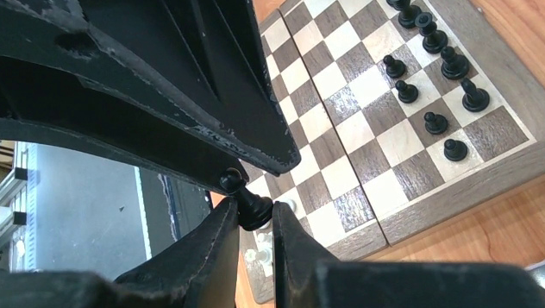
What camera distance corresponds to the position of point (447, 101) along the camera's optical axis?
0.934ft

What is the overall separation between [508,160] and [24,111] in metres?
0.274

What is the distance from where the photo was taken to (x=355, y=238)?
0.990 feet

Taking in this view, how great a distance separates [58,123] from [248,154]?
0.061m

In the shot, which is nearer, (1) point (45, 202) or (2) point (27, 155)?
(1) point (45, 202)

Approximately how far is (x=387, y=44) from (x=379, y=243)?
17.2cm

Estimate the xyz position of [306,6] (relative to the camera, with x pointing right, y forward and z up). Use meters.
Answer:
(0.036, 0.398, 0.157)

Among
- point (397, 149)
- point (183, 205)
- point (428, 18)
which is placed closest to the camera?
point (428, 18)

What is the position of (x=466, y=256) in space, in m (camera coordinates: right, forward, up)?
(0.145, 0.273, -0.077)

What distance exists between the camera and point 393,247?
286mm

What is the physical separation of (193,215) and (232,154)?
36.0 cm

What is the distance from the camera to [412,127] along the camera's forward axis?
0.296 meters

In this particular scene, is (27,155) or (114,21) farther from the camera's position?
(27,155)

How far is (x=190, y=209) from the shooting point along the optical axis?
47.0cm

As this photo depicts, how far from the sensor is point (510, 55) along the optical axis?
26.6 cm

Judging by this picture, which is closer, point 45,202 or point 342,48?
point 342,48

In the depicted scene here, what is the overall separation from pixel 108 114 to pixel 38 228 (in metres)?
0.743

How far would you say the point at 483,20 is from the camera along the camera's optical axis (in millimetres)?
284

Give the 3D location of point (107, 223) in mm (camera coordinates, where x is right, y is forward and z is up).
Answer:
(-261, 578, -109)

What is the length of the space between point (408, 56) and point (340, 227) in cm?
15.5

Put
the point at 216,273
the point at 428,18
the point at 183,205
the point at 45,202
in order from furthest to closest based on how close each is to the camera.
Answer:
the point at 45,202 → the point at 183,205 → the point at 428,18 → the point at 216,273

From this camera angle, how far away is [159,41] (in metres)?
0.107

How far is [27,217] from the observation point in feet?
2.529
